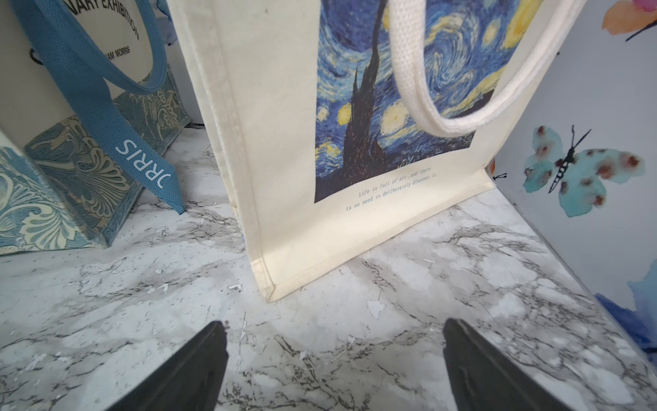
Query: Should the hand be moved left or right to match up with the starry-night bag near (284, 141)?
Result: left
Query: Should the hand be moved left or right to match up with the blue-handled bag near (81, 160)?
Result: left
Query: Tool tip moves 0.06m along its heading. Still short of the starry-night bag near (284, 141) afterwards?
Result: yes
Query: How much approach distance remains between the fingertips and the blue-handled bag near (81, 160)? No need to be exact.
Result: 0.16m
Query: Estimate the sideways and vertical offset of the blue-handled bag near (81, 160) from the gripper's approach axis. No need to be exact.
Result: left by 0.25m / up by 0.02m
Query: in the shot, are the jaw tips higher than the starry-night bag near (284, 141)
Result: no
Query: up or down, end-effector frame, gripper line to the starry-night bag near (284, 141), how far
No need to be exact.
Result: up by 0.06m
